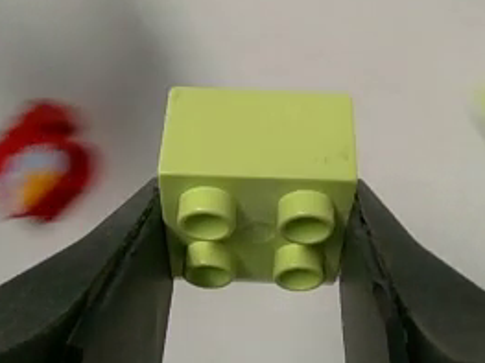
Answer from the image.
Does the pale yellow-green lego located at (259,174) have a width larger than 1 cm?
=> Yep
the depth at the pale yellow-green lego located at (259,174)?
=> 11.5 cm
